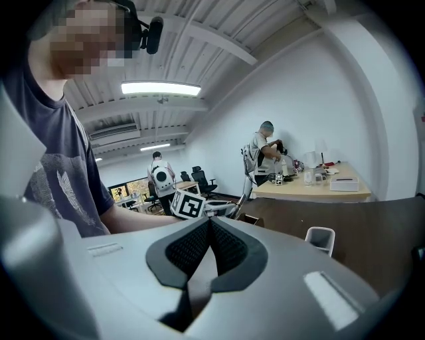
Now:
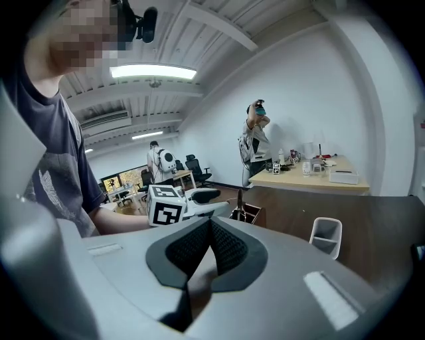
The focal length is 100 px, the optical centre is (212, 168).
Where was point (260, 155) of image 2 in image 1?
[263, 169]
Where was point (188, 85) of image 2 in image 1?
[194, 100]
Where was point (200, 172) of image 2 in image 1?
[205, 183]
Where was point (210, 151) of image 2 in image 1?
[215, 162]
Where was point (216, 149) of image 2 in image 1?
[221, 161]
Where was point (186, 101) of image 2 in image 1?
[192, 115]
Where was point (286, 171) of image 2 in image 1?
[289, 182]
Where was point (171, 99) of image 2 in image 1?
[178, 113]
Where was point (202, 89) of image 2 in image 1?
[206, 103]
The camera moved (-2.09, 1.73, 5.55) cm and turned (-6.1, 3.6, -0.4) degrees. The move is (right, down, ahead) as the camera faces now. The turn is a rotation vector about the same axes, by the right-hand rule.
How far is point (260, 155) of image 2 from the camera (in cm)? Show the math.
Same point in image 1: (263, 169)
Lens distortion: small
With the camera's turn undone = (263, 169) rotated by (6.1, -3.6, 0.4) degrees = (256, 159)
Parallax in x = 256 - 260 = -4 px, too small to triangulate
Depth by eye ~ 119.9 cm
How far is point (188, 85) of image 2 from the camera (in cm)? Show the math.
Same point in image 1: (194, 100)
Lens distortion: too large to triangulate
Depth by eye ~ 196.6 cm
